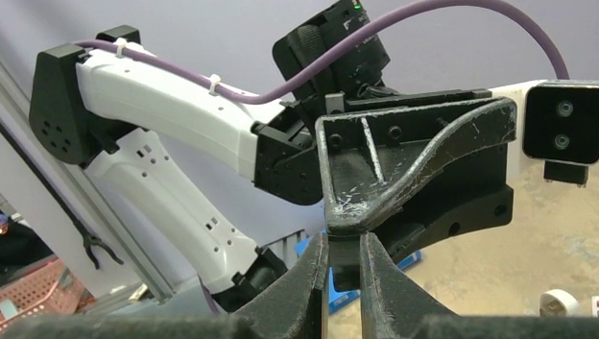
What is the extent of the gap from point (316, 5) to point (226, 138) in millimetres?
400

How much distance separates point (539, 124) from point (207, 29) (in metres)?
0.565

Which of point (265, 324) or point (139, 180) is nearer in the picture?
point (265, 324)

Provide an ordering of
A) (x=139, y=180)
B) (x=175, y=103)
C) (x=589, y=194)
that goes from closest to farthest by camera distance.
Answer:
(x=175, y=103) → (x=139, y=180) → (x=589, y=194)

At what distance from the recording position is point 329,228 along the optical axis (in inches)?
5.67

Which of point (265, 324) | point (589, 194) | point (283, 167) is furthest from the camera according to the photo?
point (589, 194)

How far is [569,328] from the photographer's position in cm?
3.0

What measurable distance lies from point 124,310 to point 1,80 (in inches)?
17.40

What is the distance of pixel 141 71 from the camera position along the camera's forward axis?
0.388 metres

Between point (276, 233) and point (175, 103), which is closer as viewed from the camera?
point (175, 103)

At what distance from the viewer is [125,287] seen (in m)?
0.866

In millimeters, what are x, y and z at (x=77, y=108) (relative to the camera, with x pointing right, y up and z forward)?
(-202, 55, 412)

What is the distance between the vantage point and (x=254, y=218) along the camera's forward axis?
810 millimetres

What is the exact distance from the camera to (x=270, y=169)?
1.122 ft

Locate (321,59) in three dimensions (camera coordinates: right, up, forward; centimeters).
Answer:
(1.4, 7.0, 27.1)

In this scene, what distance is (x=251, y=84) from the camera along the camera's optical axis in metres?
0.709

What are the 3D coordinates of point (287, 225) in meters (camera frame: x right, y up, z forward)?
(-0.022, -0.109, 0.820)

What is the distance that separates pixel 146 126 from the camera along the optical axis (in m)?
0.398

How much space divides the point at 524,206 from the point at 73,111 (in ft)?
1.922

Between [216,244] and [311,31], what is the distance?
28.3cm

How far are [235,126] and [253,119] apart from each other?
0.61 inches

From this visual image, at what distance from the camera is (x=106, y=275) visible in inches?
33.67

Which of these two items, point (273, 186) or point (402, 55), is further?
point (402, 55)
